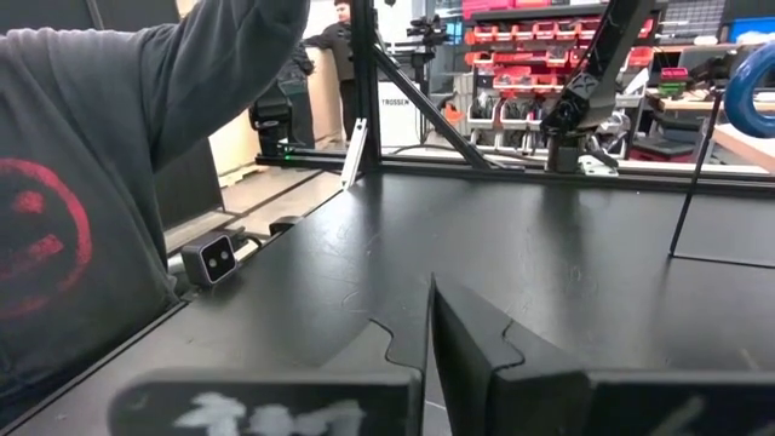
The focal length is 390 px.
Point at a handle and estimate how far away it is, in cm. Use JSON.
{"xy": [748, 121], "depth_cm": 27.4}
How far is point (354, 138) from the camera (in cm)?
74.9
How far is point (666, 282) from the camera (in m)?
0.396
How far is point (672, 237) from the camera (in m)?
0.484
